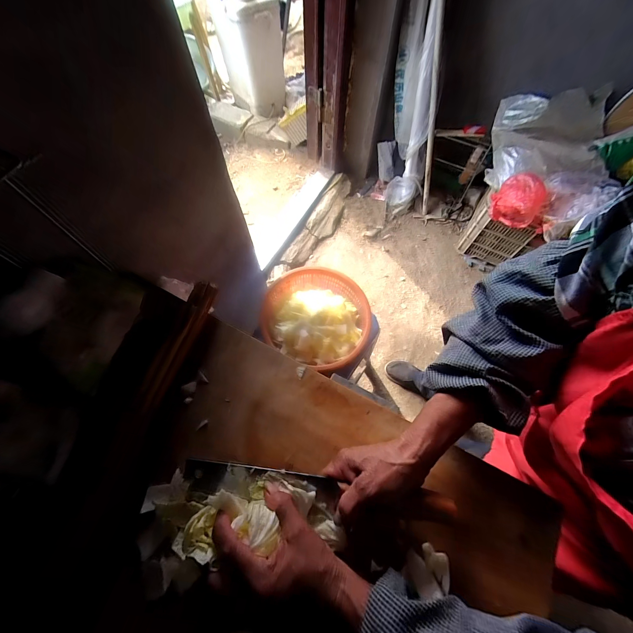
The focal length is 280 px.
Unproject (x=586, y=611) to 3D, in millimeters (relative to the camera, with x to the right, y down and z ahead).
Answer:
(386, 422, 400)

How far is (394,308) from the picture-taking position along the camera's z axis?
135.7 cm

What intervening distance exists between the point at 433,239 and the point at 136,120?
1.403 metres

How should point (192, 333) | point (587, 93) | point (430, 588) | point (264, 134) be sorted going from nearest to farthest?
point (430, 588) → point (192, 333) → point (587, 93) → point (264, 134)

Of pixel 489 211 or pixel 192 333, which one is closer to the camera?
pixel 192 333

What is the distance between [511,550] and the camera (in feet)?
1.032

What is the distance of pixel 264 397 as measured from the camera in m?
0.384

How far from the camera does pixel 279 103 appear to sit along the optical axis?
2210 millimetres

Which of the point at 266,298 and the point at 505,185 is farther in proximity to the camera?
the point at 505,185

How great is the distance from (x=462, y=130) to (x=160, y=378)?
1520 millimetres

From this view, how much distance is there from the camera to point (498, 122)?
3.743 ft

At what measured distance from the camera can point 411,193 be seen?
59.70 inches

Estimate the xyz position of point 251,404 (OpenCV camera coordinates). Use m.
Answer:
(-0.089, 0.120, 0.381)

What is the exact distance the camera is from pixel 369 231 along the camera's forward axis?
5.058 ft

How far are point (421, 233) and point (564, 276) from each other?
4.626ft

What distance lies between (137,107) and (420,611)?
0.699 metres

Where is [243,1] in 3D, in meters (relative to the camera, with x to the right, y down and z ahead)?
(-0.470, -2.037, 1.808)

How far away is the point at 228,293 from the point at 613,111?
1538 mm

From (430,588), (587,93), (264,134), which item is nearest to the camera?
(430,588)

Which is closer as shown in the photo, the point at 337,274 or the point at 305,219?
the point at 337,274

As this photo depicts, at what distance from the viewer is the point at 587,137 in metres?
1.087

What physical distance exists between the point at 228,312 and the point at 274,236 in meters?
1.061

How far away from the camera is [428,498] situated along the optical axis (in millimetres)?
285
